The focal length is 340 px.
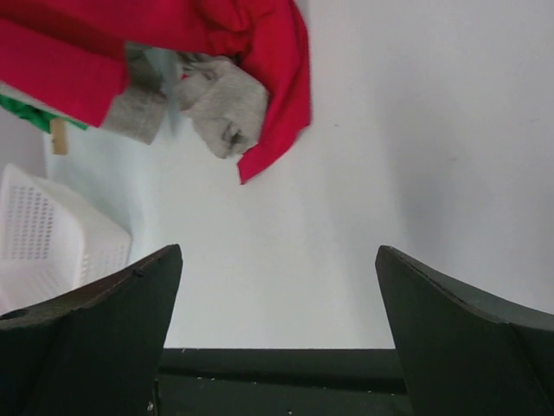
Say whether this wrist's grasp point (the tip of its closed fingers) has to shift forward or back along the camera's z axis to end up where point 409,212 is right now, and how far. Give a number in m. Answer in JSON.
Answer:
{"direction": "forward", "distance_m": 0.171}

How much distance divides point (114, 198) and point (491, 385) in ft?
2.146

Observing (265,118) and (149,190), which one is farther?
(149,190)

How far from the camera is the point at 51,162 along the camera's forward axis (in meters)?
0.780

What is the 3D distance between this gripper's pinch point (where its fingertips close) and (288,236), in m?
0.251

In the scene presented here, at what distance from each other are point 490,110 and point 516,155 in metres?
0.043

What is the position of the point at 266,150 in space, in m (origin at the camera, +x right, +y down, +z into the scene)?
(-0.017, -0.070, 0.397)

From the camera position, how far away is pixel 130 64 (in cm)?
47.7

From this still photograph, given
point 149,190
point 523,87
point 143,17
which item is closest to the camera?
point 523,87

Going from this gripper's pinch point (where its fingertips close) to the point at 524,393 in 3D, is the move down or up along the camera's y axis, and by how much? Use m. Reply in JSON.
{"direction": "down", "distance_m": 0.017}

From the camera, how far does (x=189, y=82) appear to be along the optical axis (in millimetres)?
384

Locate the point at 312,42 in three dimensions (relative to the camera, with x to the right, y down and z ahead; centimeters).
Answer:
(3.5, -18.8, 37.7)

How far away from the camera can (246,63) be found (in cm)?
39.9

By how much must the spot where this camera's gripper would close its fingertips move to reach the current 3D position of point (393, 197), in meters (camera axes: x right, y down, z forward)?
(0.111, -0.030, 0.180)

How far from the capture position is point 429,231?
31.1cm

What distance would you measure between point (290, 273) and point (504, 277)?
21.3cm

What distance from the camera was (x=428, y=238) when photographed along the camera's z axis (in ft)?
1.023

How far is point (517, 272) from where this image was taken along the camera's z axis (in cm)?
27.3

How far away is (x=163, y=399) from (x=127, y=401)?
526mm

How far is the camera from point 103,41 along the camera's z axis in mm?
300

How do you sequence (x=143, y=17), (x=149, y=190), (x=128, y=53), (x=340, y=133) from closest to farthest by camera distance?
(x=143, y=17) → (x=340, y=133) → (x=128, y=53) → (x=149, y=190)

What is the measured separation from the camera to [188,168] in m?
0.499

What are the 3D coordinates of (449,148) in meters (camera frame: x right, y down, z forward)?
(0.150, -0.055, 0.300)

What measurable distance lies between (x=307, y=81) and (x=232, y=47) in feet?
0.318

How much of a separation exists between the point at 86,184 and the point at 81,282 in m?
0.267

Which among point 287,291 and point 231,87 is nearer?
point 231,87

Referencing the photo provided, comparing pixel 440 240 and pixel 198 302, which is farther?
pixel 198 302
